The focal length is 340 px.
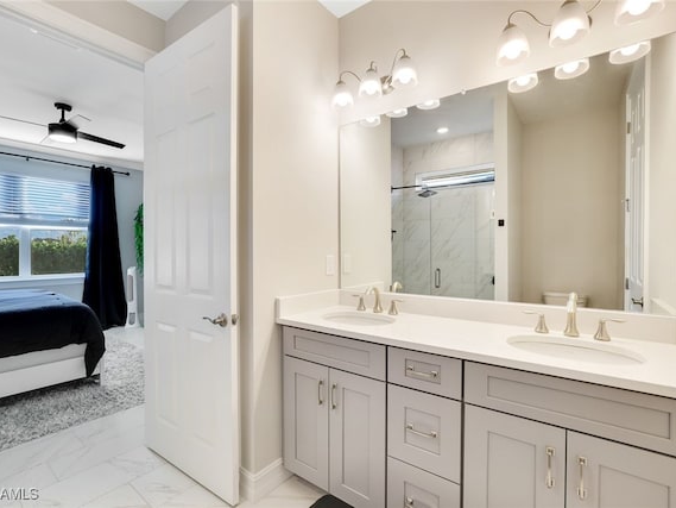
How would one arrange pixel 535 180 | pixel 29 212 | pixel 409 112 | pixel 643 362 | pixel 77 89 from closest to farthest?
pixel 643 362, pixel 535 180, pixel 409 112, pixel 77 89, pixel 29 212

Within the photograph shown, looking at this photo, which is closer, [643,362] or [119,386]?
[643,362]

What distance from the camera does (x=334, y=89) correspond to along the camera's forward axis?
2.05 metres

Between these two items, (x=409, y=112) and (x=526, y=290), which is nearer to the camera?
(x=526, y=290)

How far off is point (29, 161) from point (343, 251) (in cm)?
500

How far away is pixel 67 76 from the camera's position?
278 centimetres

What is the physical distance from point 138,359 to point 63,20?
3186 mm

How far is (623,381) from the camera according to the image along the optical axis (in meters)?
0.94

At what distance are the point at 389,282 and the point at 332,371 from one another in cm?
70

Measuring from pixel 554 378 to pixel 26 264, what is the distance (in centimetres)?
614

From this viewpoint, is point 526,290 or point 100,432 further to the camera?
point 100,432

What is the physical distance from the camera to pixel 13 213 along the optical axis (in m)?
4.53

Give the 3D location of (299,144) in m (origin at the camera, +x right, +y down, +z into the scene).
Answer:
(-0.21, -0.61, 1.92)

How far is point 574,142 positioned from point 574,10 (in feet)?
1.63

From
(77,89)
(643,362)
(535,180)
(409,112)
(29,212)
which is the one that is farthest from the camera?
(29,212)

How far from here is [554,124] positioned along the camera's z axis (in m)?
1.54

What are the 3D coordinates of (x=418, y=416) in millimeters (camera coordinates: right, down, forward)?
(309, 625, 1324)

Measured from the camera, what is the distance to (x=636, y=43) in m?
1.35

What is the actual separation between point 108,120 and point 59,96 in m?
0.60

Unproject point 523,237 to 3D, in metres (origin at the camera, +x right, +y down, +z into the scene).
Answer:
(0.88, -0.08, 1.63)

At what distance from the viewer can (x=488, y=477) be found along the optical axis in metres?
1.16

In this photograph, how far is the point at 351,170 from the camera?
2192 millimetres

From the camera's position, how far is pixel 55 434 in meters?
2.23
